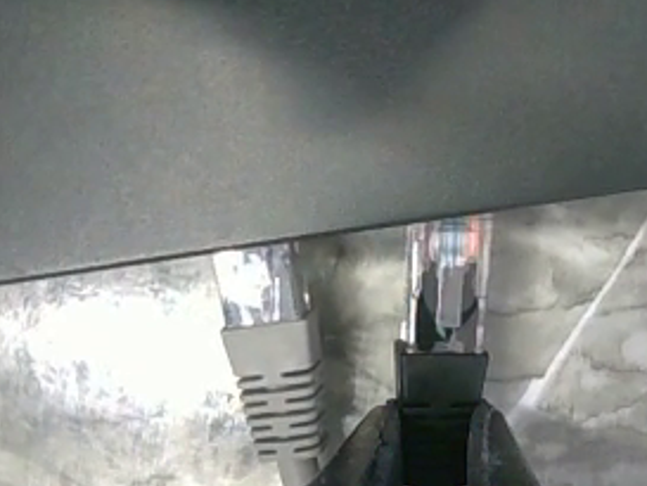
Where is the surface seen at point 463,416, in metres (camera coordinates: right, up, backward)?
(0.021, -0.026, -0.139)

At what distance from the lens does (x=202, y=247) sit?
0.13 metres

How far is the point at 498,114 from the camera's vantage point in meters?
0.12

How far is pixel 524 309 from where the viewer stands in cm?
14.9

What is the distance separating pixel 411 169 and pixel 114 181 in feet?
0.13

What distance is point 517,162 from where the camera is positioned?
0.12 m

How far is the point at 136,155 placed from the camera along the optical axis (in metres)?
0.13

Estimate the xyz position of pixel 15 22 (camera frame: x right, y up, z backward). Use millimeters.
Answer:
(-39, 28, -131)

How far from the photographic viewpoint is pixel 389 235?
0.15 meters

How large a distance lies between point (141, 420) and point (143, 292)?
0.02 meters

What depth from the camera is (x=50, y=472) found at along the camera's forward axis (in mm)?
166

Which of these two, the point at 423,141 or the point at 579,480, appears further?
the point at 579,480

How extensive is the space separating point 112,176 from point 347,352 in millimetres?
47

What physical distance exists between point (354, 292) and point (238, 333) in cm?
2.1

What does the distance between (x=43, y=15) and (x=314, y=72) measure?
0.04 meters

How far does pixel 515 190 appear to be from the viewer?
4.86 inches

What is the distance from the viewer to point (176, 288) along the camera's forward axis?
0.520 ft

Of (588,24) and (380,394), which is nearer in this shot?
(588,24)

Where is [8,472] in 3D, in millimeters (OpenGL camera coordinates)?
(-54, -40, -167)

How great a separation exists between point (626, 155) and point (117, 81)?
0.222ft
